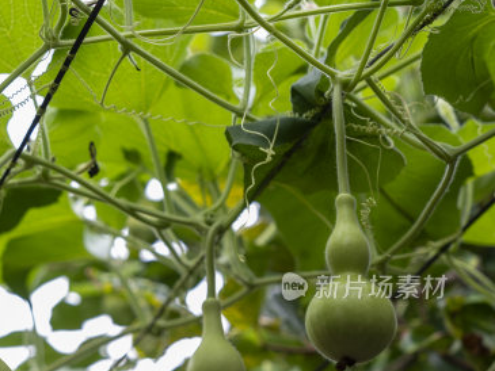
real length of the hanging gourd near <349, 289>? 15.6 cm
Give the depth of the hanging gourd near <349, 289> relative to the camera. 84.1 cm
